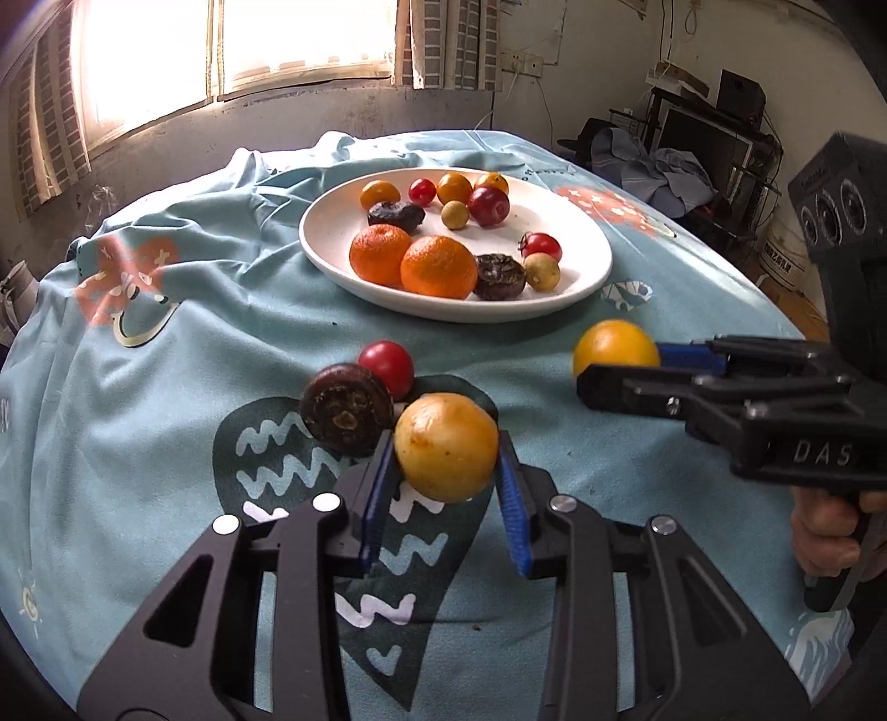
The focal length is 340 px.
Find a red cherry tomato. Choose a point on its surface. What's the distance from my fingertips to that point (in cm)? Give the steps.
Where the fingertips would meet: pixel (443, 440), depth ≈ 13.1 cm
Red cherry tomato: pixel (387, 362), depth ≈ 16.1 cm
Forward = object depth − fingertip depth = 16.1 − 13.1 = 3.0 cm
Right of the fingertips ≈ -2.7 cm
Down from the fingertips ≈ -3.0 cm
Total distance = √(forward² + right² + down²) = √(3.0² + (-2.7)² + (-3.0)²) = 5.0 cm
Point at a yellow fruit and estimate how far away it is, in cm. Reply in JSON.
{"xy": [447, 447], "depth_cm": 10.0}
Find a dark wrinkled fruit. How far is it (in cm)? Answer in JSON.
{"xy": [347, 409], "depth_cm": 13.7}
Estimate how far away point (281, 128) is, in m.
0.781
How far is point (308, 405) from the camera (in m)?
0.139
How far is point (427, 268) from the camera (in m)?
0.186
